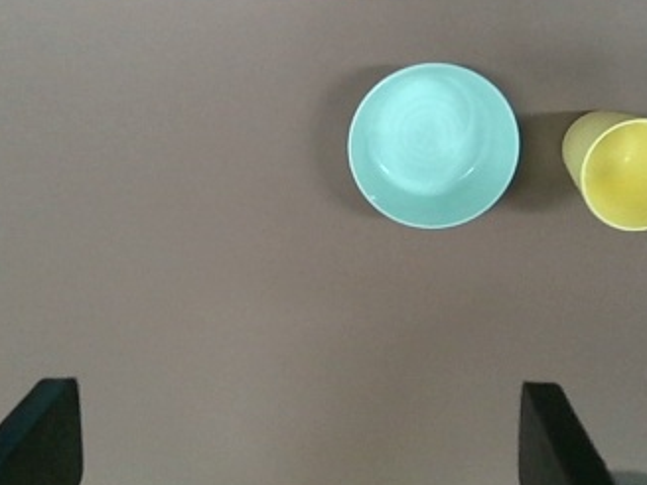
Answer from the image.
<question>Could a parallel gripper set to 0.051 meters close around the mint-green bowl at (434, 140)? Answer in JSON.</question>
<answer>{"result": false}</answer>
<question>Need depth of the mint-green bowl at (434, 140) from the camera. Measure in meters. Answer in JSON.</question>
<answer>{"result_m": 0.581}</answer>
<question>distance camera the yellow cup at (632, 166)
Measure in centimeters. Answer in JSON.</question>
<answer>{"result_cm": 55.2}</answer>
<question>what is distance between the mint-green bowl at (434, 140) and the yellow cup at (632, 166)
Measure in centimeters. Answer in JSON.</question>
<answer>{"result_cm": 14.4}</answer>
